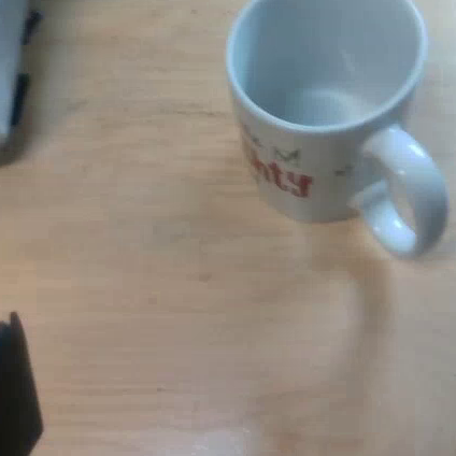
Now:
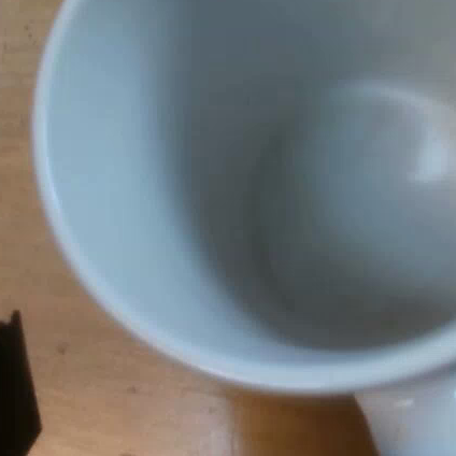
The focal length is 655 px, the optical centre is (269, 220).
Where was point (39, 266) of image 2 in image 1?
[136, 199]
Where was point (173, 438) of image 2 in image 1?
[230, 266]
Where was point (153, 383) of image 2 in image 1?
[214, 243]
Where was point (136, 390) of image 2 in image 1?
[205, 249]
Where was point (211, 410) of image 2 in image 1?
[248, 249]
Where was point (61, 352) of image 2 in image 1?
[157, 239]
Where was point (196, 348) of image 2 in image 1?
[283, 122]
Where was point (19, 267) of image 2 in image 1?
[124, 201]
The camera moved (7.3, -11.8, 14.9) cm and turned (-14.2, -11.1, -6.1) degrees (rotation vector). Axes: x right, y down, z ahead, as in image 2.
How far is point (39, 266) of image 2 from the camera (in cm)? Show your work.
Match in image 1: (136, 199)
Lens distortion: small
With the camera's turn undone = (136, 199) rotated by (14.2, 11.1, 6.1) degrees = (274, 26)
Shift in y = 26 - 266 = -240 px
Pixels from centre = 26 - 220 = -194 px
Depth = (focal length * move down - pixels from centre * move ahead) / shift = (655 * (-11.8) - (-194) * 14.9) / (-240) = (-7729 - (-2890.6)) / (-240) = -4838.4 / (-240) = 20.2 cm
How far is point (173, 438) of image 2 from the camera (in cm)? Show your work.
Match in image 1: (230, 266)
Lens distortion: small
With the camera's turn undone = (230, 266) rotated by (14.2, 11.1, 6.1) degrees = (362, 104)
Shift in y = 104 - 438 = -334 px
Pixels from centre = 104 - 220 = -116 px
Depth = (focal length * move down - pixels from centre * move ahead) / shift = (655 * (-11.8) - (-116) * 14.9) / (-334) = (-7729 - (-1728.4)) / (-334) = -6000.6 / (-334) = 18.0 cm
